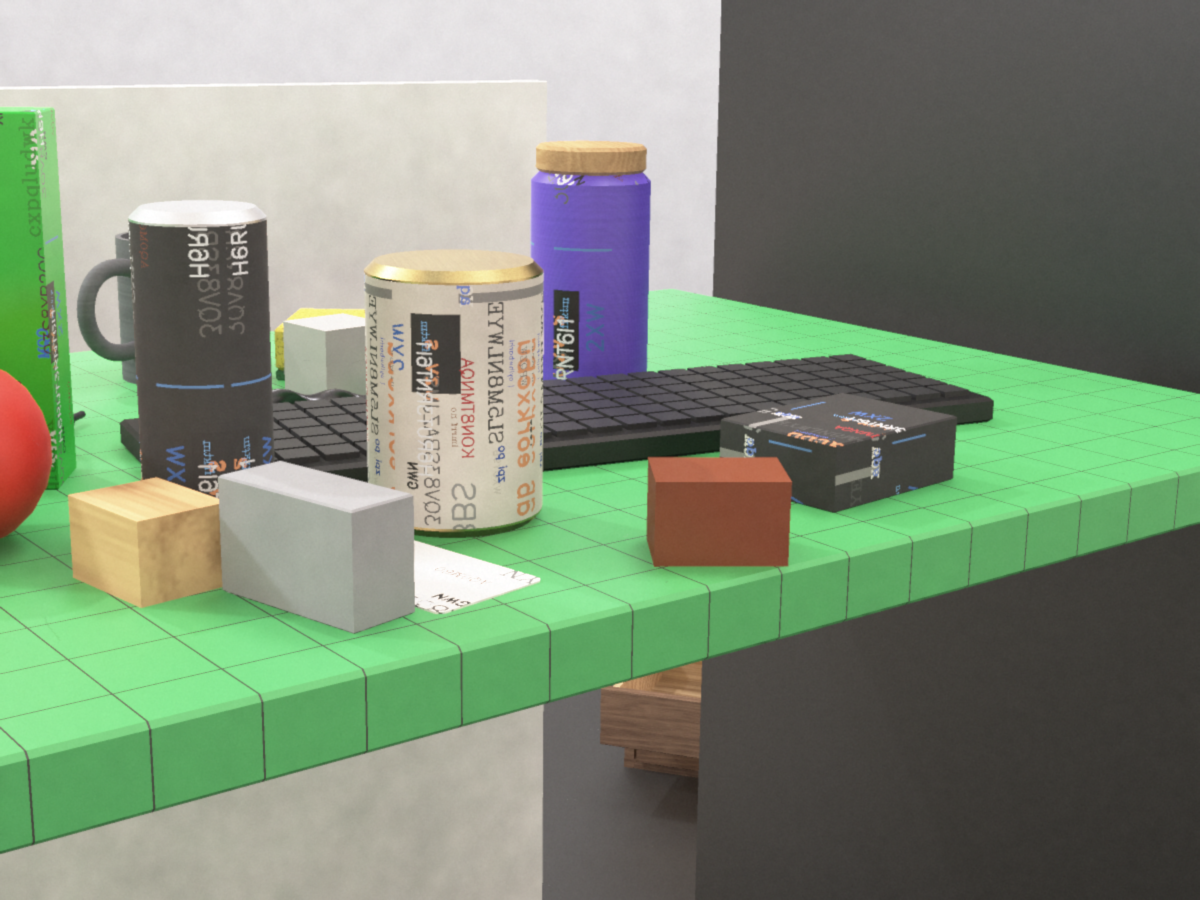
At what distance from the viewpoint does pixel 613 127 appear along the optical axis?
142.95 inches

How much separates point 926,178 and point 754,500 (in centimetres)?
61.2

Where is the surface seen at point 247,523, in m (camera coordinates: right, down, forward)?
(-0.127, 0.026, 0.627)

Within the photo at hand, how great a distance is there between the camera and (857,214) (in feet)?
4.206

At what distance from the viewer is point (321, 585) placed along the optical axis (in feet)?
1.993

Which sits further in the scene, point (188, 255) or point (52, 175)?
point (52, 175)

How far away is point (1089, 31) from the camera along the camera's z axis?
1.101m

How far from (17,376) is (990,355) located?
621 mm

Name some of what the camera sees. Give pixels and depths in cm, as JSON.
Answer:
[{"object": "jar", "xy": [592, 256], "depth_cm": 96.3}]

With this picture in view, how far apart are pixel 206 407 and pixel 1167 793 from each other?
73.5 cm

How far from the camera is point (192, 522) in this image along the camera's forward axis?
63.5cm

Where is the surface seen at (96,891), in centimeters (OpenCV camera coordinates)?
(-40.0, 35.1, 138.4)

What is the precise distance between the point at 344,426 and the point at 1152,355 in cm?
54.2

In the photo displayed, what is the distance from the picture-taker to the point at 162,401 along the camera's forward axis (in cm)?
67.8

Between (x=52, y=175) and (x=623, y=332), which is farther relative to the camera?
(x=623, y=332)

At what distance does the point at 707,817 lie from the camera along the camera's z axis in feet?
4.998

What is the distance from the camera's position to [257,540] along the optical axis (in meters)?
0.626

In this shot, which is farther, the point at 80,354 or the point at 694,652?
the point at 80,354
